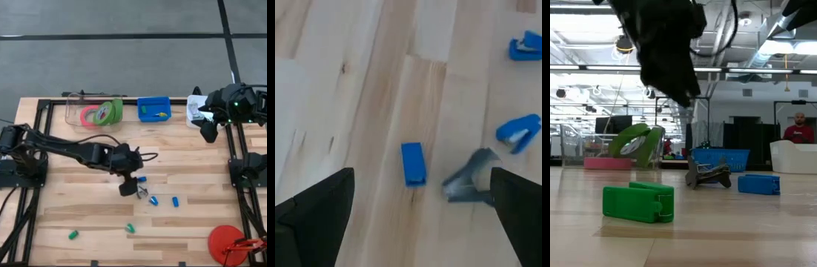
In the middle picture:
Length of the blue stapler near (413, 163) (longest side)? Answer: Roughly 0.038 m
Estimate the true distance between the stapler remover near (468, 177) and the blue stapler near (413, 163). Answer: Roughly 0.049 m
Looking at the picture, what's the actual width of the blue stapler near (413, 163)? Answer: Roughly 0.019 m
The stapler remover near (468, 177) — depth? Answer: Roughly 0.204 m
